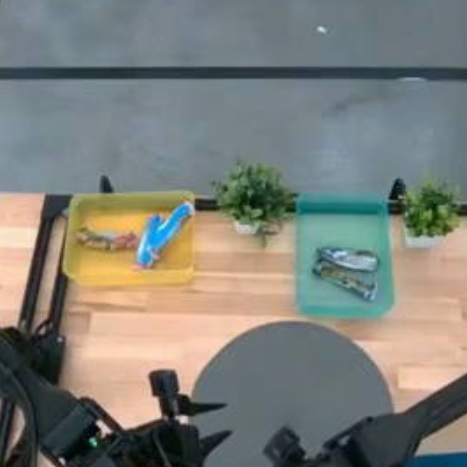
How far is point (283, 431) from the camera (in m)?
0.848
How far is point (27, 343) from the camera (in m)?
0.909
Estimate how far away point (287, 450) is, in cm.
83.6
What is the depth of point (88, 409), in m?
0.661
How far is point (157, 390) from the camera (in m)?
0.742
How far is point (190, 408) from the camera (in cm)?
74.1
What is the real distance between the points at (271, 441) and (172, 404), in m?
0.171
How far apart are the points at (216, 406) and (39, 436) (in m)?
0.242
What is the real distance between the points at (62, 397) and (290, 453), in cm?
35.1
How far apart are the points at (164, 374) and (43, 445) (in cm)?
16.7
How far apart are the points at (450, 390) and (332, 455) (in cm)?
17.3
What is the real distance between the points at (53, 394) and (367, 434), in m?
0.382
